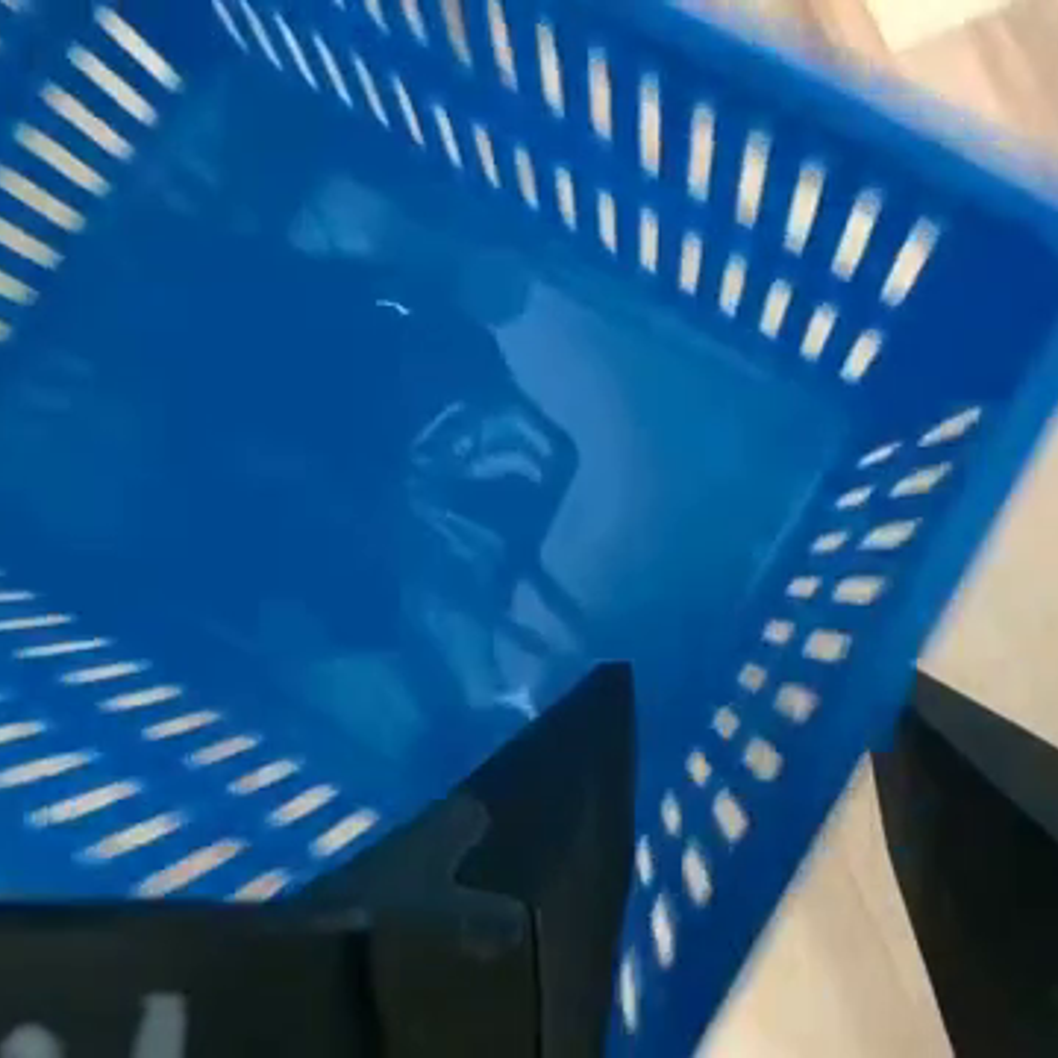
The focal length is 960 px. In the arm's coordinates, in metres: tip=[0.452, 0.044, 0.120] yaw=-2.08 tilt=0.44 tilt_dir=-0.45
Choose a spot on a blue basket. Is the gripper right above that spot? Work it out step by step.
Blue basket: at (536, 365)
Spot straight below the gripper: (731, 650)
Error right in the picture ≈ -0.043 m
Error up in the picture ≈ 0.062 m
Picture right, in the arm's axes = (cos(yaw), sin(yaw)) = (cos(-2.08), sin(-2.08)) = (-0.487, -0.873)
Picture up, in the arm's axes = (-sin(yaw), cos(yaw)) = (0.873, -0.487)
Move = error right * picture right + error up * picture up = -0.043 * (-0.487, -0.873) + 0.062 * (0.873, -0.487) = (0.075, 0.007) m
Target = tip + move = (0.452, 0.044) + (0.075, 0.007) = (0.527, 0.051) m
Length of the move = sqrt(0.075^2 + 0.007^2) = 0.075 m
Lined up (within 0.02 m)? 0.075 >= 0.02, so no
